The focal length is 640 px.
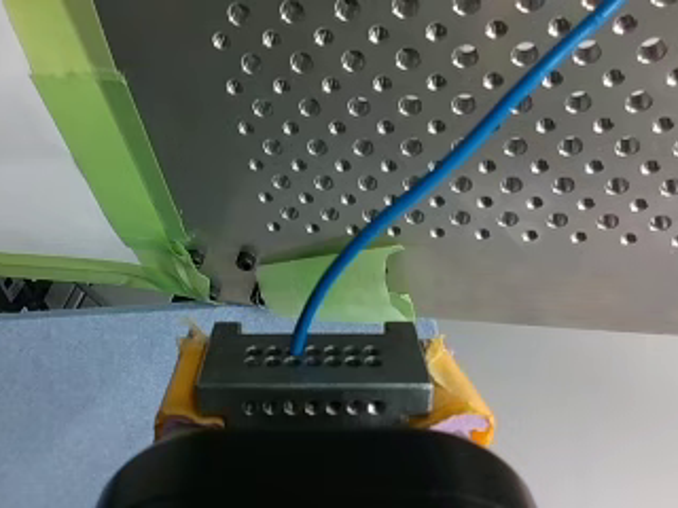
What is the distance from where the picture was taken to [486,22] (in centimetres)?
22.4

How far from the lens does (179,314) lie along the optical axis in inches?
15.24

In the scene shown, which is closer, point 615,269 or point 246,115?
point 246,115

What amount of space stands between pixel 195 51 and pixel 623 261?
208 mm

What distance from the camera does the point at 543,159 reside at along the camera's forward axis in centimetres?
26.4

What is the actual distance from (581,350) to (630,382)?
0.06 metres

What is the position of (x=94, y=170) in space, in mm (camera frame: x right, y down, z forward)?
(-121, -42, 312)

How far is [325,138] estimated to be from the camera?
0.893ft

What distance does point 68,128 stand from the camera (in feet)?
0.96

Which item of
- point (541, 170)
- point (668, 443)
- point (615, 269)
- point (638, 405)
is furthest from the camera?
point (668, 443)

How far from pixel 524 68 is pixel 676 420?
0.53m

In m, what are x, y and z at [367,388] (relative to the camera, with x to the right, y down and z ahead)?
(0.005, 0.022, 0.105)

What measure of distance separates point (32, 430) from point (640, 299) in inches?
16.04

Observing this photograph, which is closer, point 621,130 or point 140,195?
point 621,130

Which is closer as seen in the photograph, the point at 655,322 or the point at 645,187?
the point at 645,187

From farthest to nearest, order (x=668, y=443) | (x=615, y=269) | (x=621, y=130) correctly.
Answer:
1. (x=668, y=443)
2. (x=615, y=269)
3. (x=621, y=130)

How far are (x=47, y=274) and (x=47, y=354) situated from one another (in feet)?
0.17

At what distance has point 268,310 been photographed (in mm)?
368

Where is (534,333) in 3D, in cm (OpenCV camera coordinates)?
(18.8, 7.6, 62.4)

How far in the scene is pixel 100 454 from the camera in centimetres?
47.9

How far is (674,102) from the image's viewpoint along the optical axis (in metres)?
0.23

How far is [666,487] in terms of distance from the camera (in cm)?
71.4

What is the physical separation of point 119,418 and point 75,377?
2.01 inches
